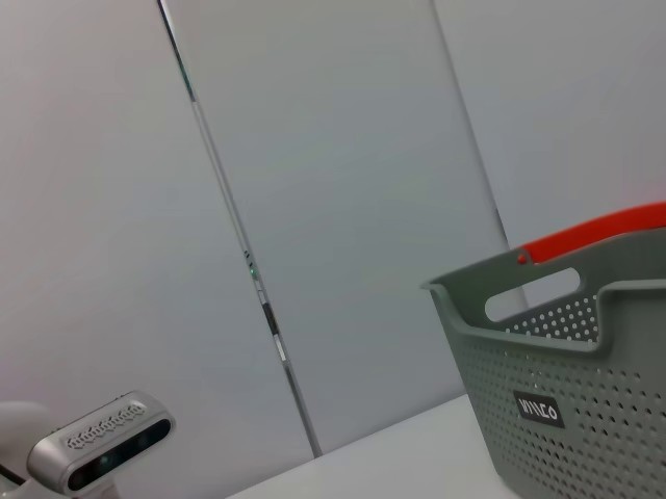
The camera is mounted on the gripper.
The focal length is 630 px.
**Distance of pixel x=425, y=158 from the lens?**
35.3 in.

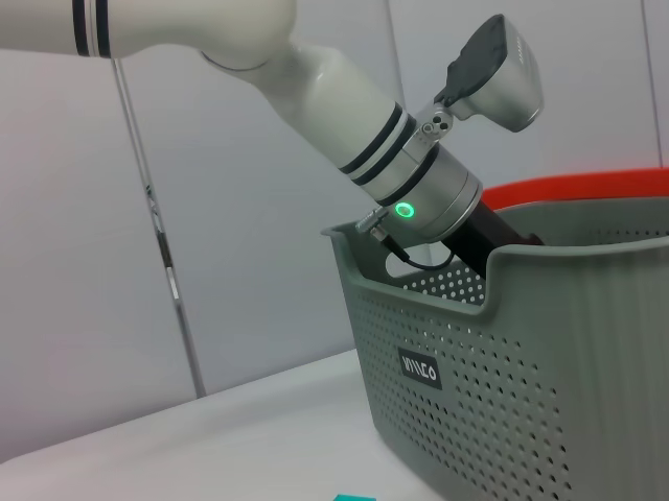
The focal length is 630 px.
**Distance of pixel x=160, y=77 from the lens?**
30.5 in.

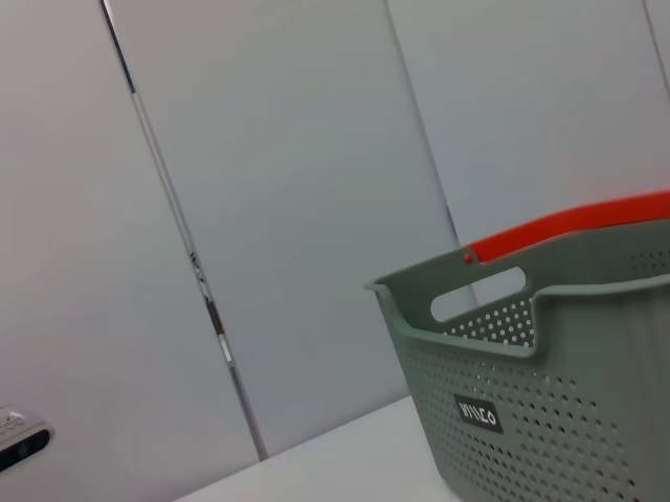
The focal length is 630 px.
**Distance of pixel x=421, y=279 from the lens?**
24.6 in.

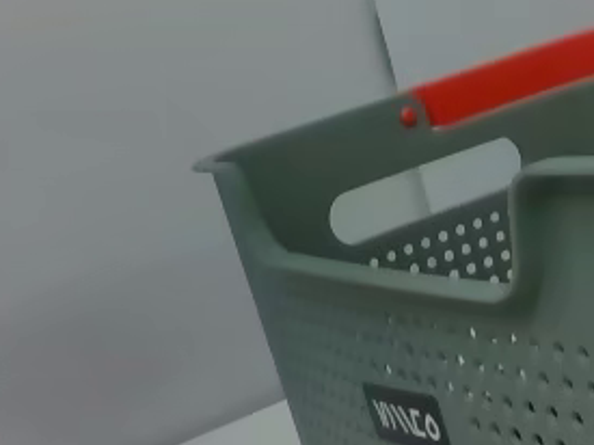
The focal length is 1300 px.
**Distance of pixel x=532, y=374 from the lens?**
14.7 in.

